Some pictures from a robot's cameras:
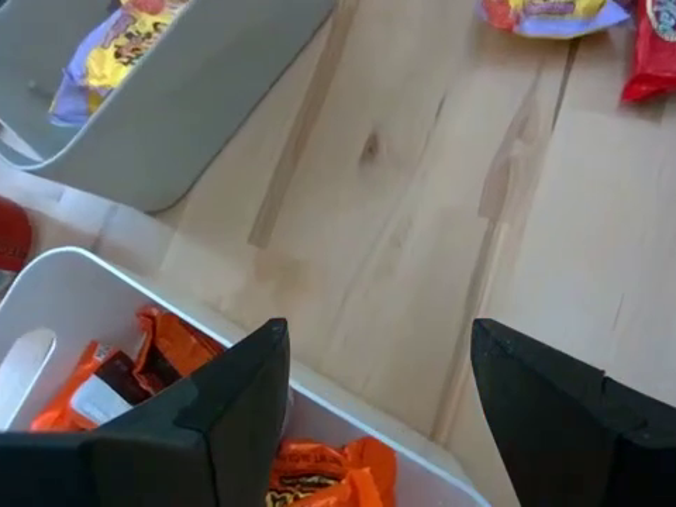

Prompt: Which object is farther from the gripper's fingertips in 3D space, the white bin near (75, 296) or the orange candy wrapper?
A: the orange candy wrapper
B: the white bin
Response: B

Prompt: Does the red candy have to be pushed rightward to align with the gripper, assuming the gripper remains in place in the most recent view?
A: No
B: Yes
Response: A

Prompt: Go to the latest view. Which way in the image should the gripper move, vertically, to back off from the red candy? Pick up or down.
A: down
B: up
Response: A

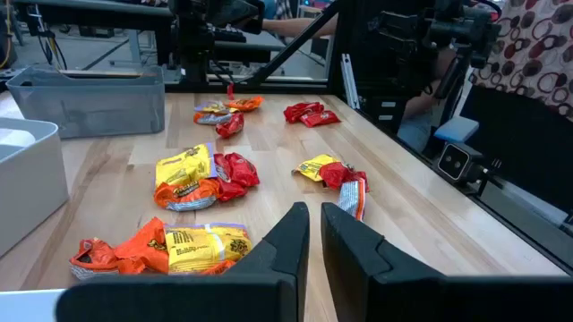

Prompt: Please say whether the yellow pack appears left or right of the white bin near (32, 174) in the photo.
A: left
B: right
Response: B

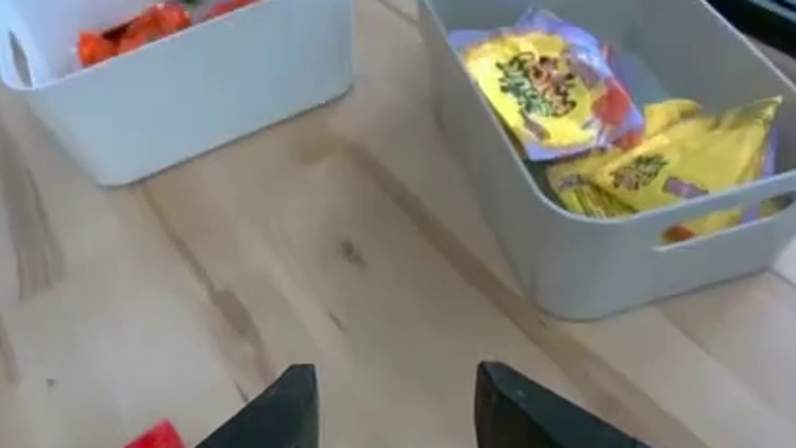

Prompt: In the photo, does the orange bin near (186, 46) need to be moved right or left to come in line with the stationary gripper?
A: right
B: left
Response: A

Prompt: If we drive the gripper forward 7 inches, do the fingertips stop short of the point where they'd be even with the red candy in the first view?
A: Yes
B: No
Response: B

